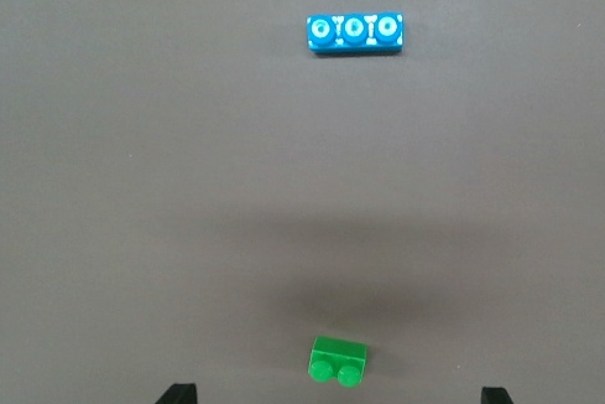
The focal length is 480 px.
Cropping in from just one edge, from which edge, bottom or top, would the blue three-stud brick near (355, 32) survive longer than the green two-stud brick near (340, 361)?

bottom

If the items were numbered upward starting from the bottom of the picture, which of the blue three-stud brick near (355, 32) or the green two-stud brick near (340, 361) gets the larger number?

the blue three-stud brick

